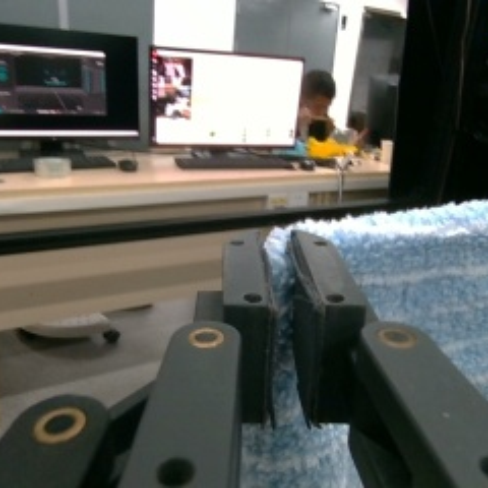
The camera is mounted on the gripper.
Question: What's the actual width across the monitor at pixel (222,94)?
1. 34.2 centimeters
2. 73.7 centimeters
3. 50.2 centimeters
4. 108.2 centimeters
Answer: 1. 34.2 centimeters

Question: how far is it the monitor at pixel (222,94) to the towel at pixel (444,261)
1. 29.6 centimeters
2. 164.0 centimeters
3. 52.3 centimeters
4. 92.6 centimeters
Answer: 2. 164.0 centimeters

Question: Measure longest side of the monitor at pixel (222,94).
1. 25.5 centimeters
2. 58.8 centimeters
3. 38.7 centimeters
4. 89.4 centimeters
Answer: 2. 58.8 centimeters

